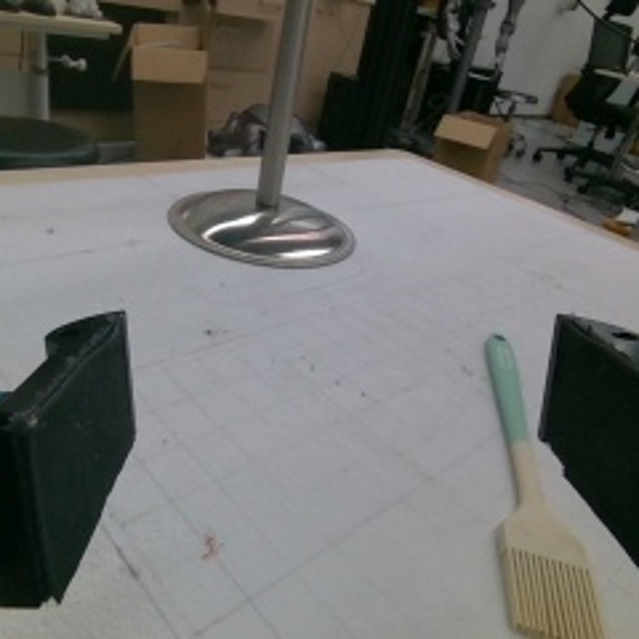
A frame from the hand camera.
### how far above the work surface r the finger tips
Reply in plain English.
The drop is 11.1 cm.

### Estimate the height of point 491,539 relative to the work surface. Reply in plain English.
It's 0.0 cm up.

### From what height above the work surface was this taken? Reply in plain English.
It's 17.2 cm up.

